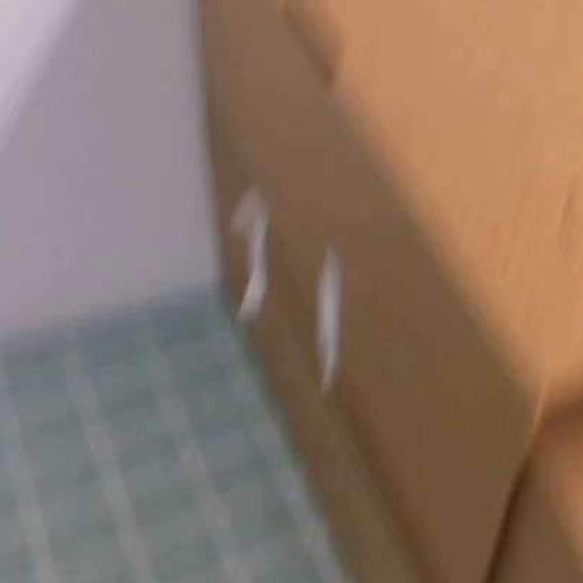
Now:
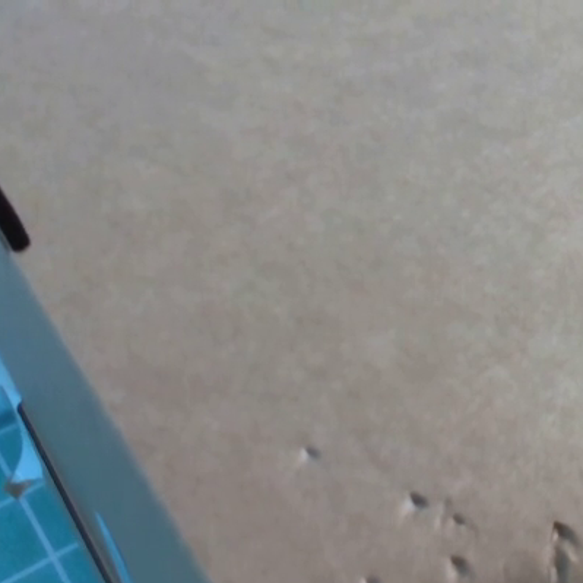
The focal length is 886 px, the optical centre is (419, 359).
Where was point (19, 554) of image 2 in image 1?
[221, 390]
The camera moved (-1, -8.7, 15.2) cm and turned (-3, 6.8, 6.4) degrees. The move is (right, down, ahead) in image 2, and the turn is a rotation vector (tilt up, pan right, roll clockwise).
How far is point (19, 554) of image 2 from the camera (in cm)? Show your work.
Same point in image 1: (221, 390)
Lens distortion: small
Without the rotation = (221, 390) rotated by (3, -6.8, -6.4) degrees = (110, 373)
Disparity in y = 373 - 554 = -181 px
Pixels from centre = 373 - 359 = 14 px
Depth = (focal length * move down - pixels from centre * move ahead) / disparity = (886 * (-8.7) - 14 * 15.2) / (-181) = (-7708.2 - 212.8) / (-181) = -7921 / (-181) = 43.8 cm
